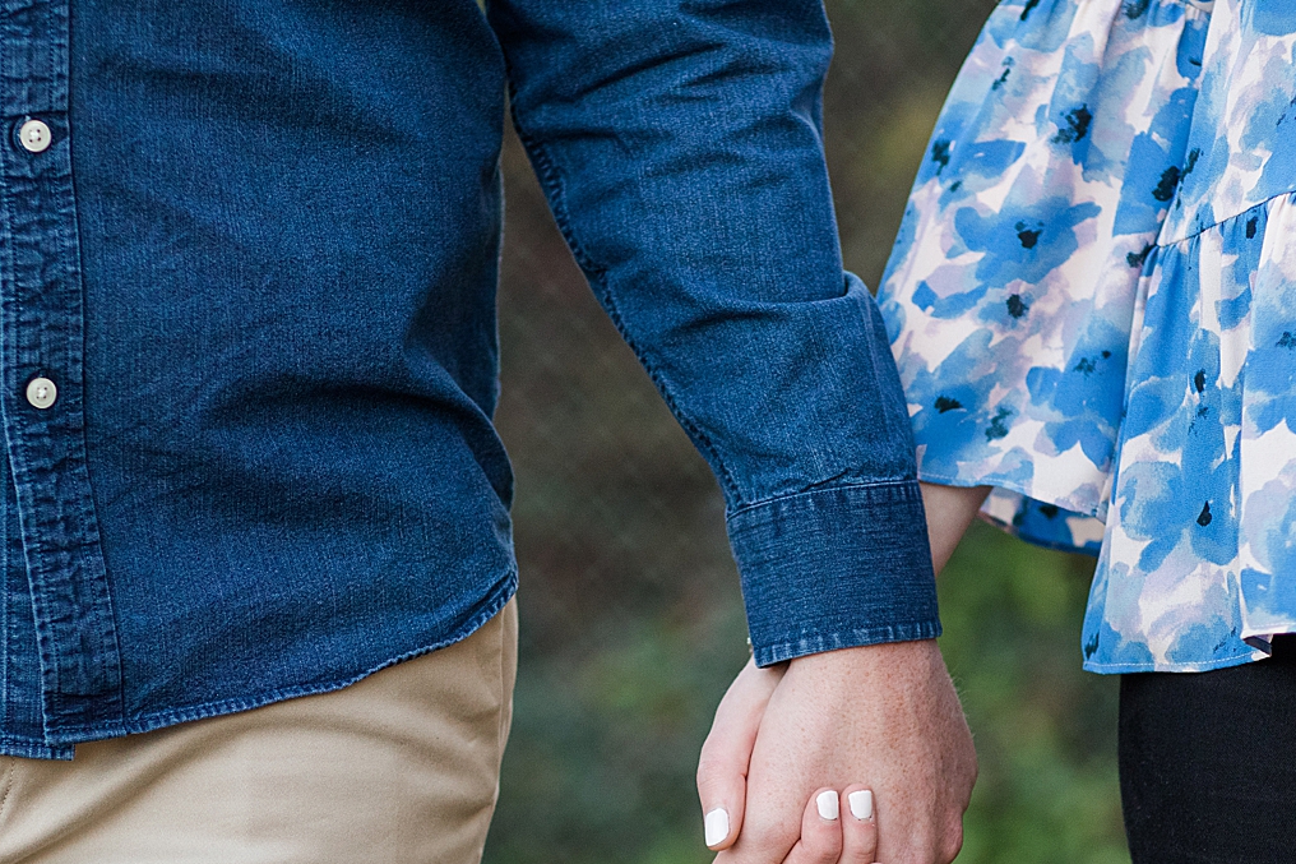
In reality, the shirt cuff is 10 centimetres wide.
